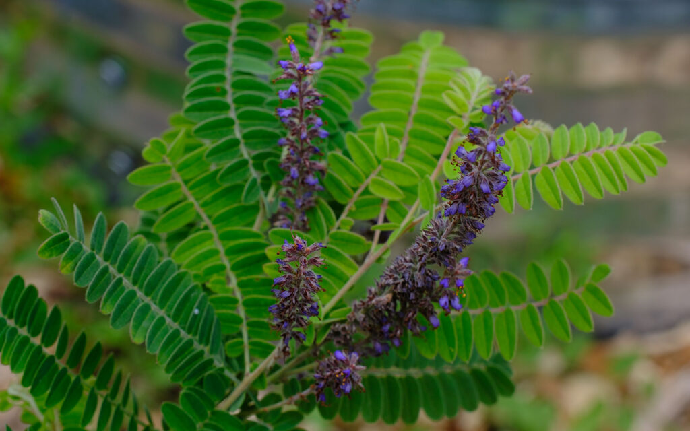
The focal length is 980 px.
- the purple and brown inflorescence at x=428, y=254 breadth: 15 millimetres
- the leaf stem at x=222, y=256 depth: 269 millimetres
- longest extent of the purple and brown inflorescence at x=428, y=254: 92 millimetres
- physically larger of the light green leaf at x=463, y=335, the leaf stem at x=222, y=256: The leaf stem
